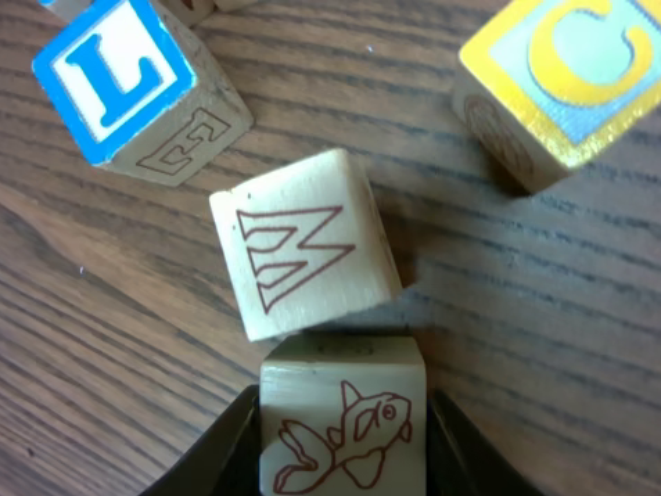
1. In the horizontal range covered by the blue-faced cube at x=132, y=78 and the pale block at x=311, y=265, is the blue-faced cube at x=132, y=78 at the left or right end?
Left.
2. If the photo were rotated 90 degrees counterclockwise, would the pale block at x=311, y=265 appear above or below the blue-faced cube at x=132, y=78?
Above.
